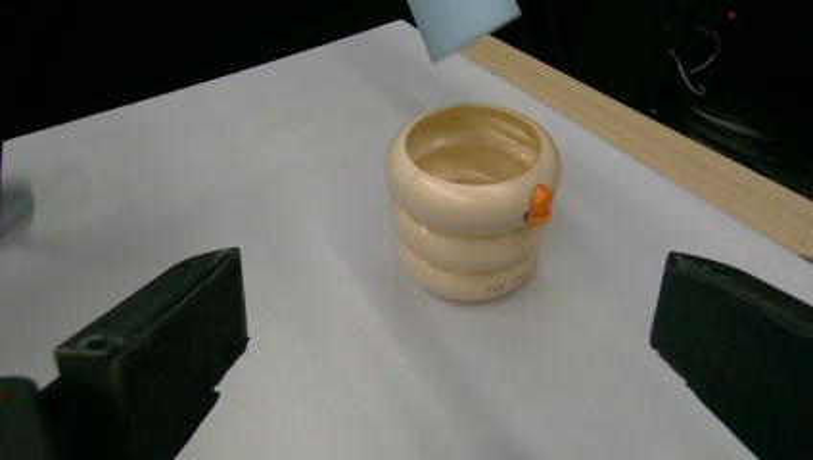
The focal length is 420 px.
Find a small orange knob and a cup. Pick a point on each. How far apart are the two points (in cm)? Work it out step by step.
Small orange knob: pixel (539, 204), depth ≈ 21.8 cm
Cup: pixel (476, 196), depth ≈ 21.6 cm
Gap in the image plane ≈ 3.4 cm
Depth gap = 21.8 − 21.6 = 0.2 cm
Total distance = √(gap in the image plane² + depth gap²) = √(3.4² + 0.2²) = 3.4 cm
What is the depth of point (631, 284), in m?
0.284
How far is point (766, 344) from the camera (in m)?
0.066
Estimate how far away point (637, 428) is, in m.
0.222
